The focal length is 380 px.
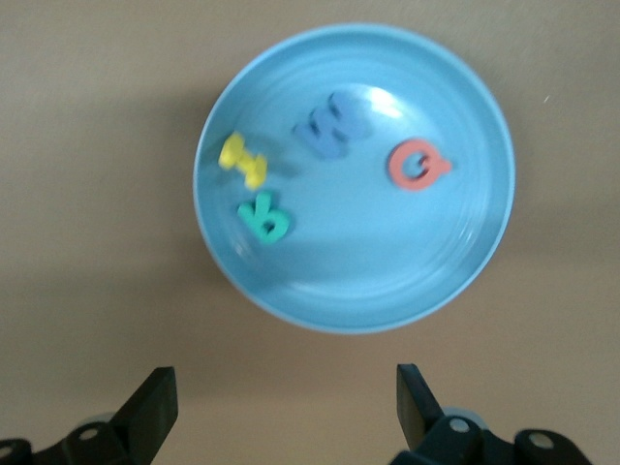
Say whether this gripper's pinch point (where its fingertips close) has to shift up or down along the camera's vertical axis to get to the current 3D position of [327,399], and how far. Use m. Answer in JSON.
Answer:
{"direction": "down", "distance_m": 0.086}

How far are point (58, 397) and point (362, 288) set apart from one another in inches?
12.27

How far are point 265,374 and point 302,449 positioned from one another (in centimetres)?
9.6

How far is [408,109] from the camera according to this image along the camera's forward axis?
0.748ft

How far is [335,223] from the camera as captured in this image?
0.26 meters

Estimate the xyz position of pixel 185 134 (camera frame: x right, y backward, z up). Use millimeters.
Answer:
(-84, -249, 67)

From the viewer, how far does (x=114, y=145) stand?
256 mm

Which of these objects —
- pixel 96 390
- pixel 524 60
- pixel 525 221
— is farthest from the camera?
pixel 96 390

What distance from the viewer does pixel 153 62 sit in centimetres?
23.4

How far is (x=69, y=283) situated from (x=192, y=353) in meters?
0.12

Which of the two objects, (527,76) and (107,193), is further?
(107,193)

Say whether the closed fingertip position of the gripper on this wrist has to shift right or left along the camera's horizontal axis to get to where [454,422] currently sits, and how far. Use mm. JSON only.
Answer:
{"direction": "right", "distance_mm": 51}

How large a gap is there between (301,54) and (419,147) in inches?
3.53

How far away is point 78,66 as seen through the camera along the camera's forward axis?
0.24 m

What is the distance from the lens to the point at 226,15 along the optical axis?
221 millimetres

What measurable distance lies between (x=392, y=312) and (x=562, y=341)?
141mm

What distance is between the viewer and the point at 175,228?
27.7cm

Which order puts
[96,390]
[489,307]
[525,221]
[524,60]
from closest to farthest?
1. [524,60]
2. [525,221]
3. [489,307]
4. [96,390]

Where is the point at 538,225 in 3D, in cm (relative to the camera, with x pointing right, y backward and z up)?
(15.5, -25.5, 0.6)

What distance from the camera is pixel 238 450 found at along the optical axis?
1.190ft

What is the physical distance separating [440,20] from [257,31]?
0.351 ft

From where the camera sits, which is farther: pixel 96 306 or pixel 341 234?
pixel 96 306

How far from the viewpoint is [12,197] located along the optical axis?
0.28 m

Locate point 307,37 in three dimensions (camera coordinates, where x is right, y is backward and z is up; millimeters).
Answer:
(-2, -199, 105)

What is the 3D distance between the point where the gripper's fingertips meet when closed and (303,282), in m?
0.12

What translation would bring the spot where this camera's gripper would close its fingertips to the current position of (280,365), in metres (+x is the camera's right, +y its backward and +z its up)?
(-0.016, -0.155, -0.053)

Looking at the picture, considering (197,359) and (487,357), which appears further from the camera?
(197,359)
